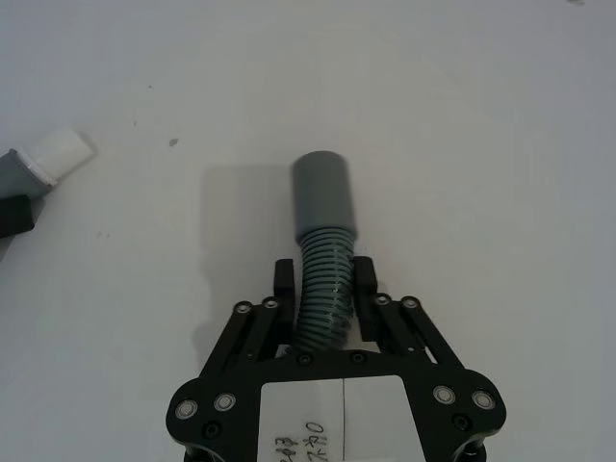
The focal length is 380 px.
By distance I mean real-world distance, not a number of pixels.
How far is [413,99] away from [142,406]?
0.183 m

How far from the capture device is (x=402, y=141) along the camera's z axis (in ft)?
0.599

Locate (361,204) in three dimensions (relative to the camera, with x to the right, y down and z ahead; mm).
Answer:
(23, -12, 170)

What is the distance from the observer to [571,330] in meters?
0.149

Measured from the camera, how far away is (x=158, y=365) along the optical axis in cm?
14.6

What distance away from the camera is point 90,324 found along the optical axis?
0.152 m

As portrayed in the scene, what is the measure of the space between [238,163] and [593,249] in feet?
0.532

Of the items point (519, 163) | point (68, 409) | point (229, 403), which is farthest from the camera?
point (519, 163)

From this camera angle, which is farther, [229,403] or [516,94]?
[516,94]

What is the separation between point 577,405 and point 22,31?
32.6 centimetres

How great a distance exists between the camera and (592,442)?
0.134 metres

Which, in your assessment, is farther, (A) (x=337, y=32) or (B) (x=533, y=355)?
(A) (x=337, y=32)

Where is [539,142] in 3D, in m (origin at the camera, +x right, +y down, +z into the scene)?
(0.111, -0.043, 0.181)

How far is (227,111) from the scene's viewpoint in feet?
0.625

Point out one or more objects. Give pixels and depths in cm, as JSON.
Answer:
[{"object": "wider socket cuff", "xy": [325, 197], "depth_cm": 17.0}]

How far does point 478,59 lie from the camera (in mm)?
201

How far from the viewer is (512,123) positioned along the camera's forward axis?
0.609 feet

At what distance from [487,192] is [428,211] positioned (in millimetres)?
30
